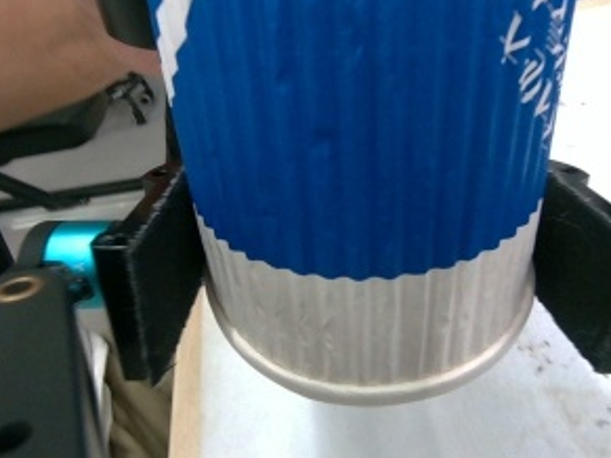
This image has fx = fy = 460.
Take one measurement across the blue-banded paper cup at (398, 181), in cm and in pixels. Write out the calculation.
Physical span ≈ 6.1 cm
Edge pixels: (190, 181), (544, 181)
Span in pixels = 544 - 190 = 354 px
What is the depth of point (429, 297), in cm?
7.4
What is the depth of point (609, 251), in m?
0.078
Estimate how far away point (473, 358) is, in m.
0.085
